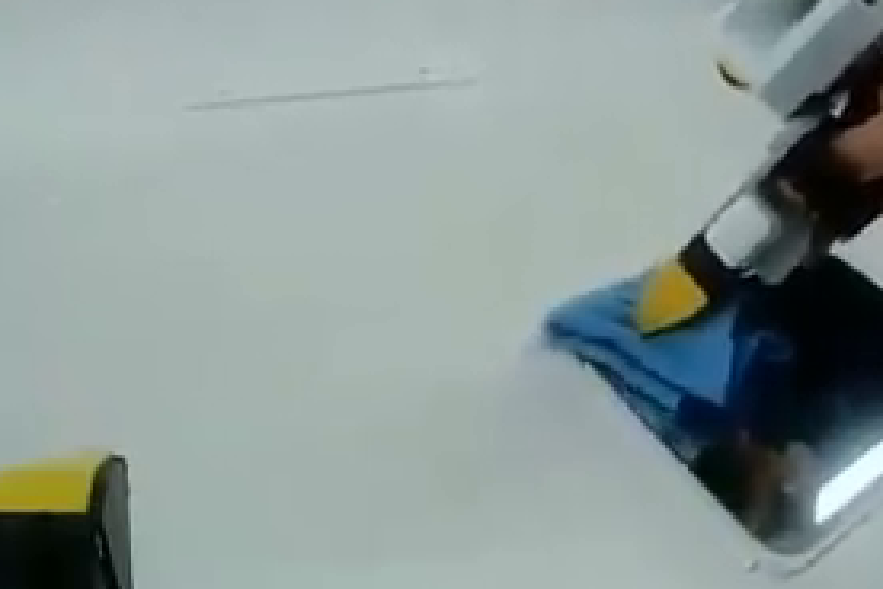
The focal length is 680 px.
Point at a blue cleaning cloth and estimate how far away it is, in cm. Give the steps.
Location: (692, 382)
Edges: (631, 408), (727, 301)
Span in the image = √((727 − 631)² + (408 − 301)²) = 144 px
Physical span ≈ 7.7 cm
Distance from the camera = focal length × physical span ÷ span in the image = 680 × 7.7 ÷ 144 = 36.4 cm
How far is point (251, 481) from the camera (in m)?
0.279
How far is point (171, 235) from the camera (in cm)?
44.8
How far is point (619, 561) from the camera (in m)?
0.263
